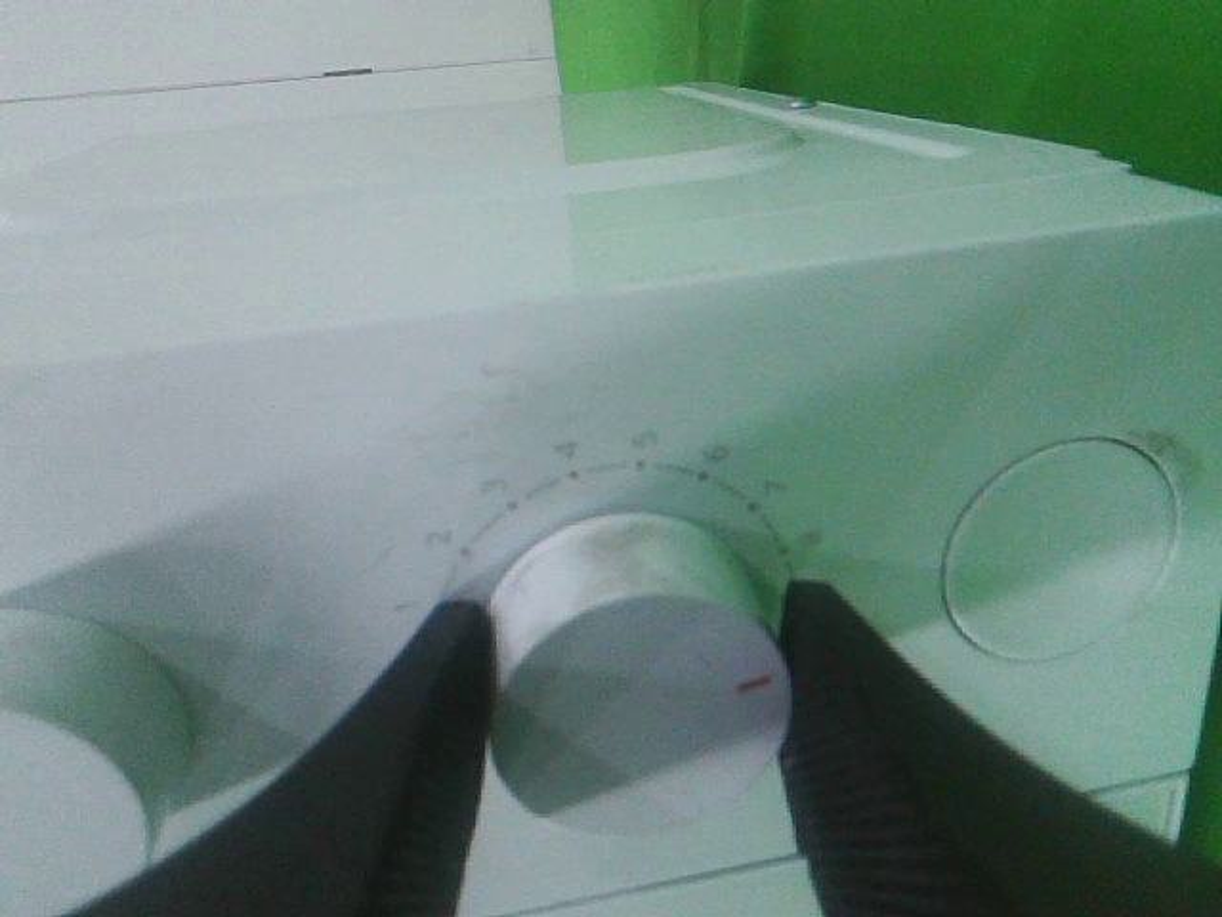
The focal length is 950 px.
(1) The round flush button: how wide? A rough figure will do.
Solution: 3 centimetres
